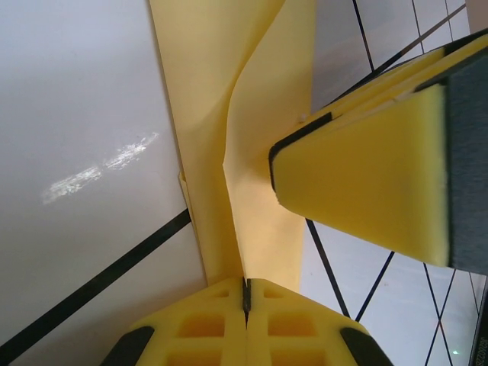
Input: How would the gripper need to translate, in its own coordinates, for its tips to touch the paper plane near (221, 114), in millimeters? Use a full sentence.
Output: The hand-frame displacement from the fingertips to the paper plane near (221, 114) is 8 mm left, 50 mm up and 25 mm forward.
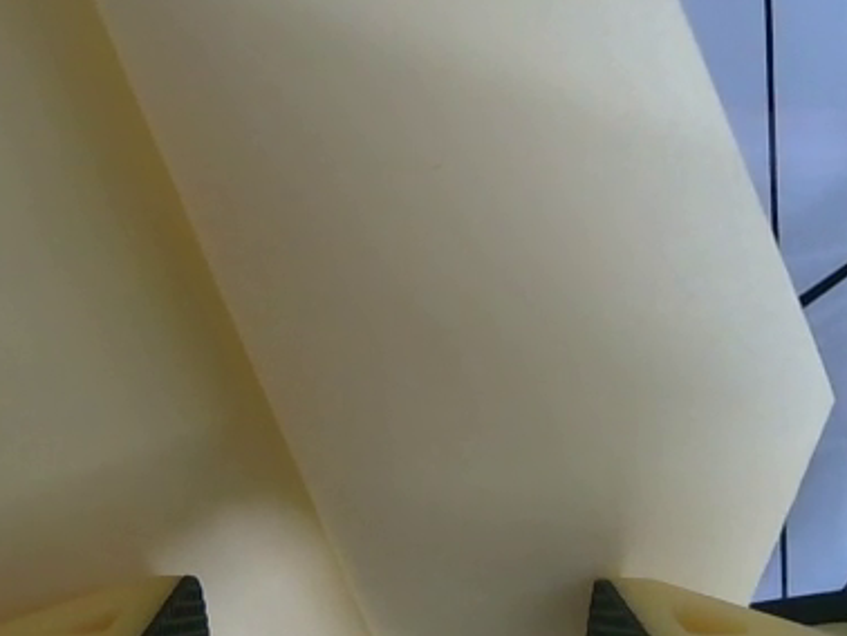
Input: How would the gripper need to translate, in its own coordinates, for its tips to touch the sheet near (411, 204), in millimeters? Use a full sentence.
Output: The hand-frame displacement from the fingertips to the sheet near (411, 204) is 1 mm right, 41 mm up and 16 mm forward.
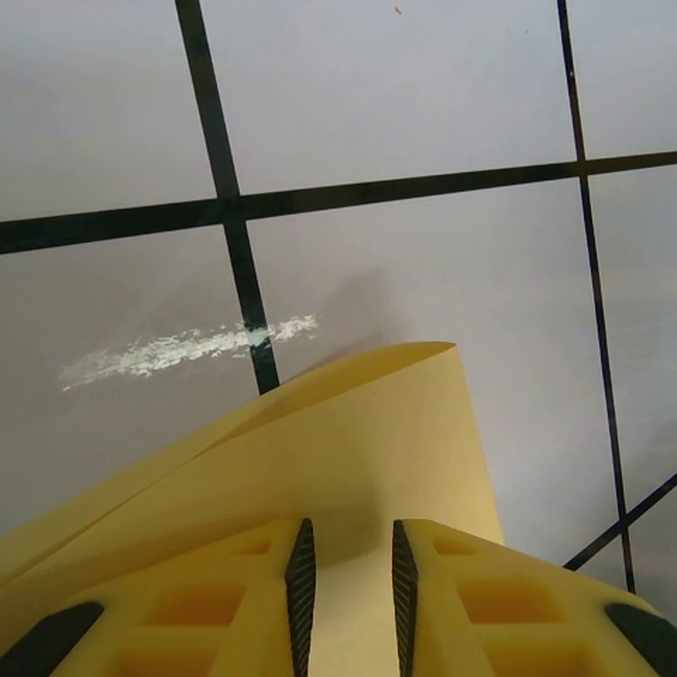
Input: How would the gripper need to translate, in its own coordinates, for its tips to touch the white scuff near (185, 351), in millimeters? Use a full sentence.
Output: The hand-frame displacement from the fingertips to the white scuff near (185, 351) is 25 mm left, 34 mm up and 6 mm forward.
